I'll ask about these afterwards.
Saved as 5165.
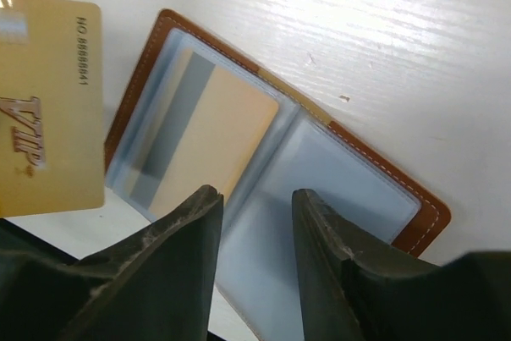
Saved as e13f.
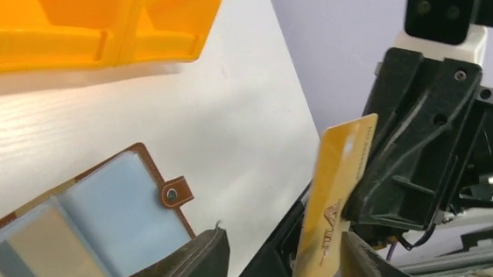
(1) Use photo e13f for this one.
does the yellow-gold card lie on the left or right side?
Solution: right
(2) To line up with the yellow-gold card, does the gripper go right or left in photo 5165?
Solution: left
